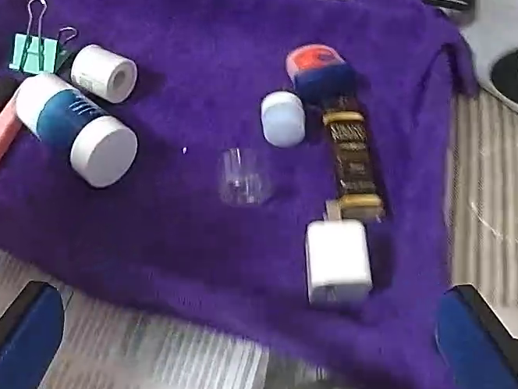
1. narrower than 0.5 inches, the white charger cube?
no
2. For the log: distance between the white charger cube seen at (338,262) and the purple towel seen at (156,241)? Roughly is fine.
approx. 4 inches
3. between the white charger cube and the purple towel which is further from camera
the purple towel
